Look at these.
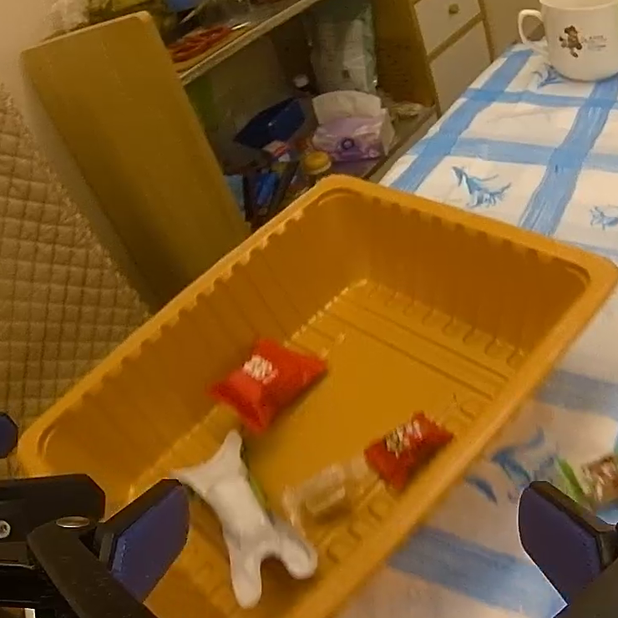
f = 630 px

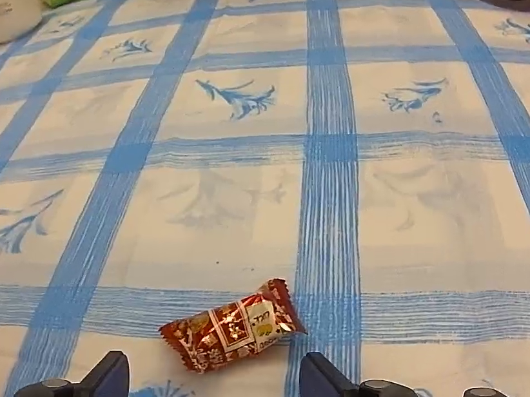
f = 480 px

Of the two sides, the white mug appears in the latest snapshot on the left.
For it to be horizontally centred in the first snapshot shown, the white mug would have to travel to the left.
